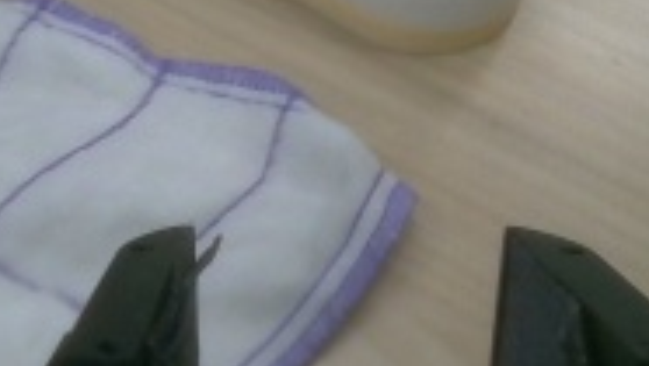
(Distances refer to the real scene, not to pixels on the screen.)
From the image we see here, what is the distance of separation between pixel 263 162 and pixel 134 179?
3.6 cm

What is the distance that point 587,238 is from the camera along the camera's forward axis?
20.3 cm

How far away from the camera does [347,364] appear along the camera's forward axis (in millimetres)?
179

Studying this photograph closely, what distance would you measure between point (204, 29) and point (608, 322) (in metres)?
0.191

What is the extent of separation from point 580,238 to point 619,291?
12.3cm

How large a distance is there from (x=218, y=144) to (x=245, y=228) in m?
0.030

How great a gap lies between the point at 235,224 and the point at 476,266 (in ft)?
0.209

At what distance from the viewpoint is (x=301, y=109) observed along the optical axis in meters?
0.225

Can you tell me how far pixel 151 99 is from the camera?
22.7 centimetres

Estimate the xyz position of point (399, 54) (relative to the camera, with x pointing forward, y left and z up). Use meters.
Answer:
(0.241, -0.023, 0.040)

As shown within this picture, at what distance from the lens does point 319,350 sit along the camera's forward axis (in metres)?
0.180

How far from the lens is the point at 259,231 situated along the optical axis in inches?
7.87

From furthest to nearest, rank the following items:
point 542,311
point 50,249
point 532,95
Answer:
1. point 532,95
2. point 50,249
3. point 542,311

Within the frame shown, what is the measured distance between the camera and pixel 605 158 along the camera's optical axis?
22.0 centimetres

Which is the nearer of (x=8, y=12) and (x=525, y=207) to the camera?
(x=525, y=207)

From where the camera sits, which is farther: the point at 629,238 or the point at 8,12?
the point at 8,12

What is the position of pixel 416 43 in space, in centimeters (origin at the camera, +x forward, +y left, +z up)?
(23.6, -2.8, 4.2)

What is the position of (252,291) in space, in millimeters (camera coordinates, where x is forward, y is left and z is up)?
(189, 18, -27)

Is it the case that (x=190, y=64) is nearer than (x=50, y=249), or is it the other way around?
(x=50, y=249)

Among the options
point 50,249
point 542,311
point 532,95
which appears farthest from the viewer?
point 532,95

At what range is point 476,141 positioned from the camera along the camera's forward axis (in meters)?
0.221

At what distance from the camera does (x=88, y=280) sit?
7.46 inches
